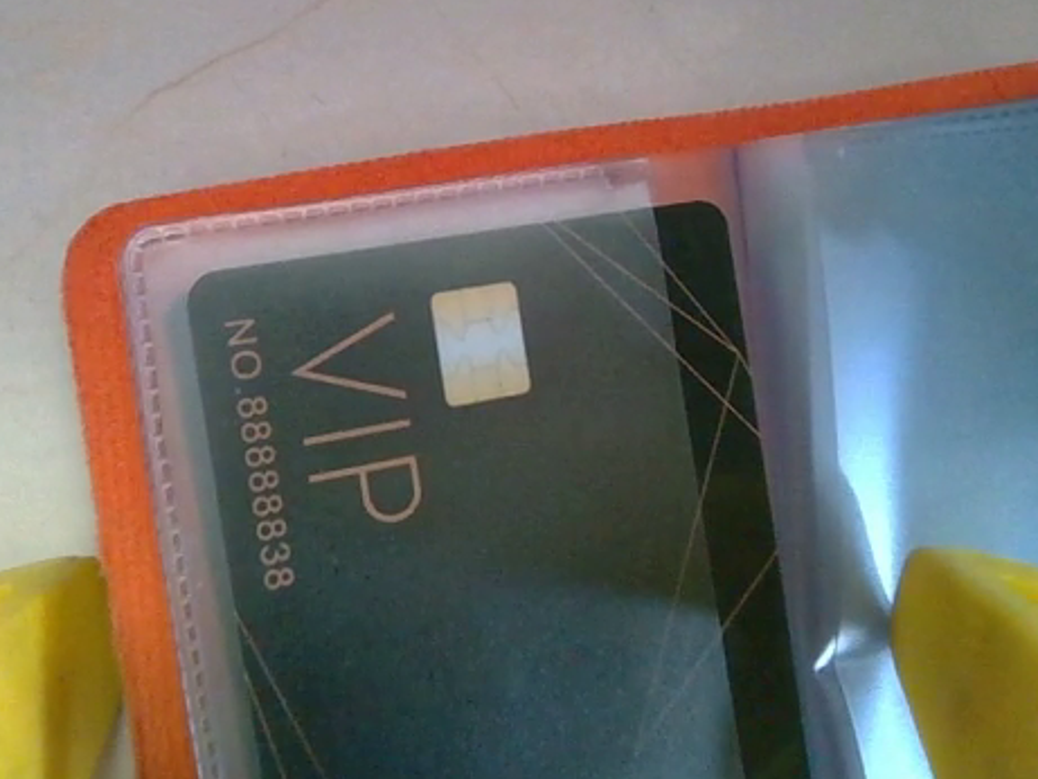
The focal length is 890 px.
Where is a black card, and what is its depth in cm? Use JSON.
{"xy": [489, 473], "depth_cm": 8.7}
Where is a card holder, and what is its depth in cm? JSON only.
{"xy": [973, 309], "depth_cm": 10.0}
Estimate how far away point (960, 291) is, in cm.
10.0
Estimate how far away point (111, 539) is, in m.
0.082
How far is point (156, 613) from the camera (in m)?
0.082
